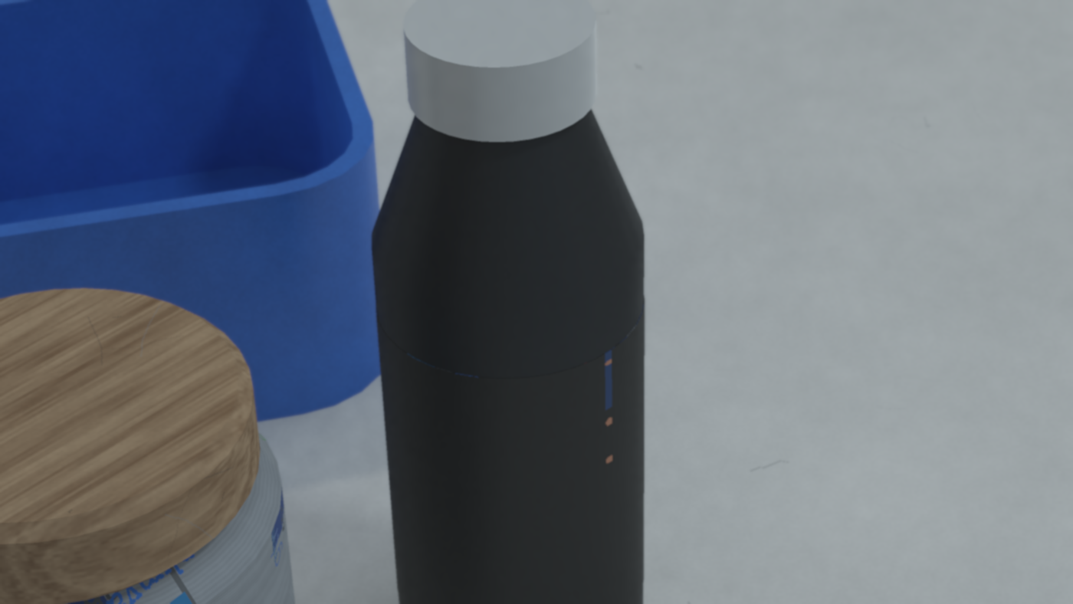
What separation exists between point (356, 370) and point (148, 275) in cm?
5.3

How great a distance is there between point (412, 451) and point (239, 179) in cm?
19.0

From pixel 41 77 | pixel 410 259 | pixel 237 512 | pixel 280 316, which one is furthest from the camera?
pixel 41 77

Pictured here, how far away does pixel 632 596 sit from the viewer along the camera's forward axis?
418 millimetres

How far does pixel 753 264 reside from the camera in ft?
1.764

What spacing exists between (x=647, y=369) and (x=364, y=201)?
0.241 feet

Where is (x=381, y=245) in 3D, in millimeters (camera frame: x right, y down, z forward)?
(-25, -9, 379)

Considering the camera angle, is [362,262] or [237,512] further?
[362,262]

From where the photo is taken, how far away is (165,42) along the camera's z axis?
549 millimetres

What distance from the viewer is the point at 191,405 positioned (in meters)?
0.331

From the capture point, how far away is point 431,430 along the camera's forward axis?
38.6 centimetres

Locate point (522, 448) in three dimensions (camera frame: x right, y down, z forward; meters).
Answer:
(-0.002, 0.024, 0.383)

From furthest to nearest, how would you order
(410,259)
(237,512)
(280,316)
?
(280,316) > (410,259) > (237,512)

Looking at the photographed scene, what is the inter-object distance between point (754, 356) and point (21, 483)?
0.225 m

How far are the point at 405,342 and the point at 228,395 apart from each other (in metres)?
0.053

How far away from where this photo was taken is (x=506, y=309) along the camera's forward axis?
367mm

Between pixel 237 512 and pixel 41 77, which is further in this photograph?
pixel 41 77

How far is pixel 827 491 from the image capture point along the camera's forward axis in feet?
1.543

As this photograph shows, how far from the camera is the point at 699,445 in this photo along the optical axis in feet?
1.586

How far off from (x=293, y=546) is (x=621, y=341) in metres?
0.108

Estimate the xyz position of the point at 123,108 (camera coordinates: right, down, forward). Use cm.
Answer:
(-9.8, -4.6, 55.6)

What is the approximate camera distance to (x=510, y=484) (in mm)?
387

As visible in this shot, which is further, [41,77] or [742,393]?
[41,77]
